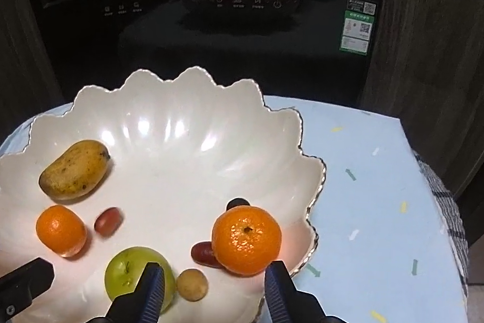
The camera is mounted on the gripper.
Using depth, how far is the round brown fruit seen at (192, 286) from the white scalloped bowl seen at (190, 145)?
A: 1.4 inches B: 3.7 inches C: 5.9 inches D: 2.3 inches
C: 5.9 inches
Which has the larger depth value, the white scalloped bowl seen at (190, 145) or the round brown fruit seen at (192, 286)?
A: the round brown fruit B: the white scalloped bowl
B: the white scalloped bowl
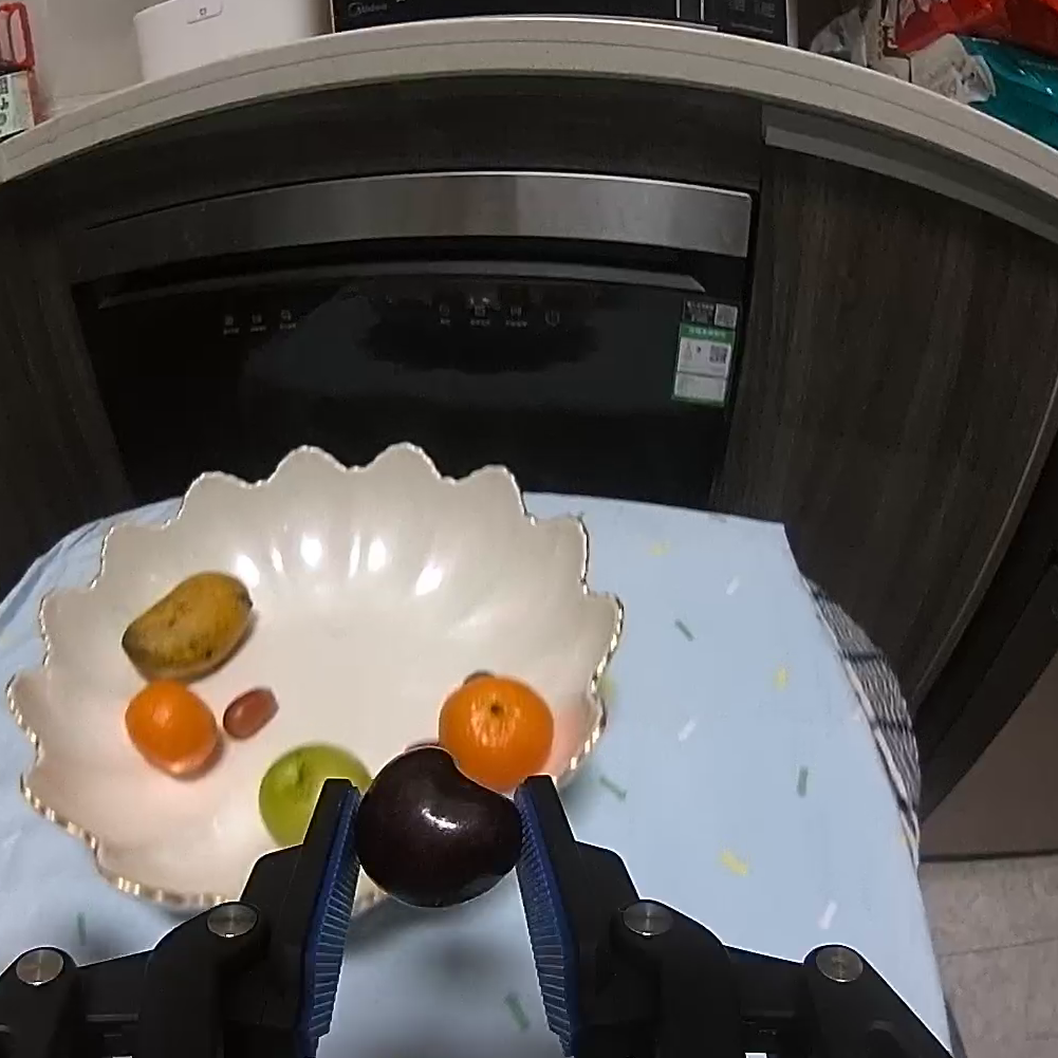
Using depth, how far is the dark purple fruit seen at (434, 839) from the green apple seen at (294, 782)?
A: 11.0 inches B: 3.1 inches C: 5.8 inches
C: 5.8 inches
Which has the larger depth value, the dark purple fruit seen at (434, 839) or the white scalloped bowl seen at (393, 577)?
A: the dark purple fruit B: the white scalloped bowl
B: the white scalloped bowl
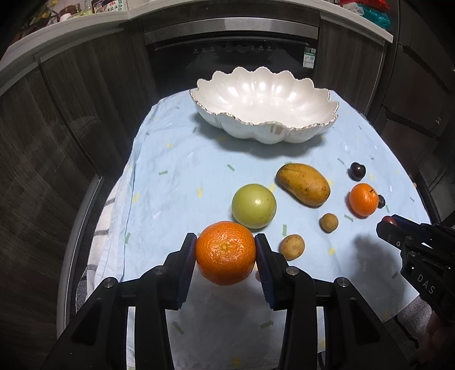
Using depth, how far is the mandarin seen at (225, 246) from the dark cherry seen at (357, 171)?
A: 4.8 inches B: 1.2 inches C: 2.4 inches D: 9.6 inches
D: 9.6 inches
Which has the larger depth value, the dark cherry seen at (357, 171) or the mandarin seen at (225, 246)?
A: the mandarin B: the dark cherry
B: the dark cherry
